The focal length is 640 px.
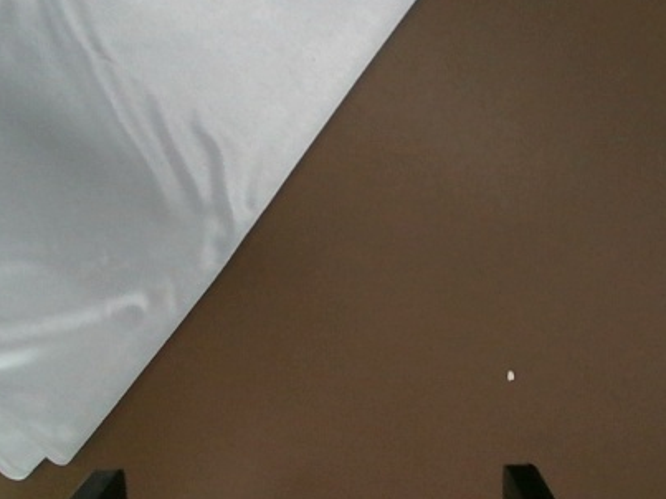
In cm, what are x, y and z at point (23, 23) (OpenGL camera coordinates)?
(-25.5, 18.7, -53.4)

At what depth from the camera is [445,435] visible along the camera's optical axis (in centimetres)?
65.4

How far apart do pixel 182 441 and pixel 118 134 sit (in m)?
0.30

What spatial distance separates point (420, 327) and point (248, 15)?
328 millimetres

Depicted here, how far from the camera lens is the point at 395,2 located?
55.1cm

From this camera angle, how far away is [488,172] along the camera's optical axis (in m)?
0.59

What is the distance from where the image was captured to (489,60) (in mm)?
571

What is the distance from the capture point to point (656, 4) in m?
0.57

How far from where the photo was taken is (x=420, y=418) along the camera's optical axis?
64.8cm

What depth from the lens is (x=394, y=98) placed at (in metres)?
0.57

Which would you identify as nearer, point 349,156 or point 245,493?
point 349,156

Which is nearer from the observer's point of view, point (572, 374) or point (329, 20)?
point (329, 20)

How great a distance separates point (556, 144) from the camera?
0.59m

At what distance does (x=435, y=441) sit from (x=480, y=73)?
14.49 inches

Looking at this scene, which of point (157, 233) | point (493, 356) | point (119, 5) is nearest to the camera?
point (119, 5)

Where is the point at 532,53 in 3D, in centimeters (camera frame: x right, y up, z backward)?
(18.2, 17.8, -57.2)

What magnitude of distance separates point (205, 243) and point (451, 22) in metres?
0.30

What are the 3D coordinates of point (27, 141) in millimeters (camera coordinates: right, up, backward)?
(-262, 93, -555)

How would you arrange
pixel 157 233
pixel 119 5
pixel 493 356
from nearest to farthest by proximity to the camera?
pixel 119 5 < pixel 157 233 < pixel 493 356

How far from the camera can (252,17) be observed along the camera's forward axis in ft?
1.79

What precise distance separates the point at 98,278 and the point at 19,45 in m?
0.21

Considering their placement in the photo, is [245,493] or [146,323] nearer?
[146,323]

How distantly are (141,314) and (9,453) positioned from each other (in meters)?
0.19
